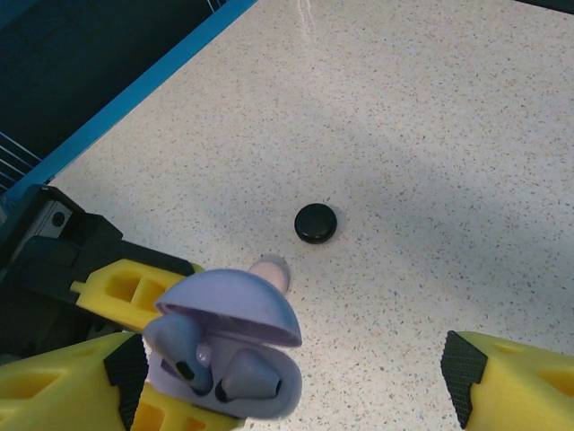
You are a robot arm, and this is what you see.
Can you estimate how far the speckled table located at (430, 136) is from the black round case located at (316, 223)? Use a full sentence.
As the crow flies, the black round case located at (316, 223) to the speckled table located at (430, 136) is 0.184 metres.
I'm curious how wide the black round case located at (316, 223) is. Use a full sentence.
The span of the black round case located at (316, 223) from edge to edge is 0.048 metres.
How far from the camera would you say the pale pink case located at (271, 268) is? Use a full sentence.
Measured from the camera, the pale pink case located at (271, 268) is 0.387 metres away.
